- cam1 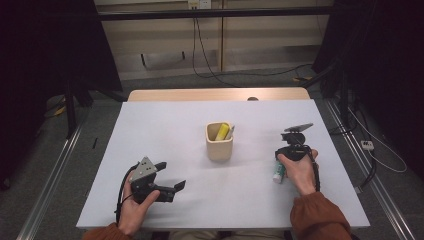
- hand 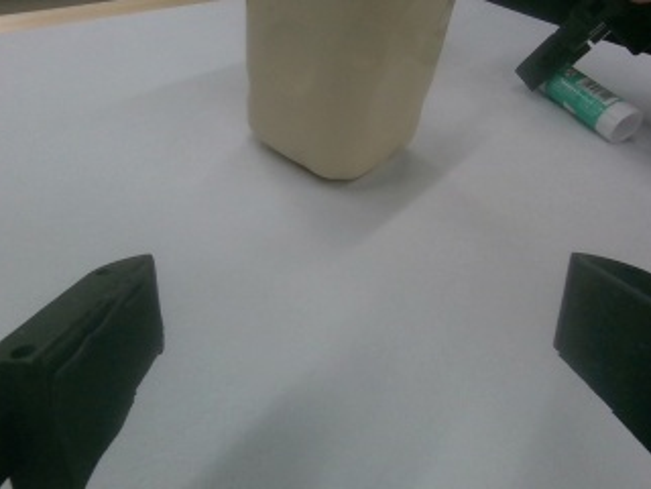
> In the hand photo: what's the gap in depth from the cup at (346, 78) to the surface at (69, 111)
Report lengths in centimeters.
6.7 centimetres
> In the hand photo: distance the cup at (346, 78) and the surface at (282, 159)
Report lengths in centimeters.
7.2 centimetres
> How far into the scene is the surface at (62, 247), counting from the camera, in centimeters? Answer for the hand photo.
18.6 centimetres
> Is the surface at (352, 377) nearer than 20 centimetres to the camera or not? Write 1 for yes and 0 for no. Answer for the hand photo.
1
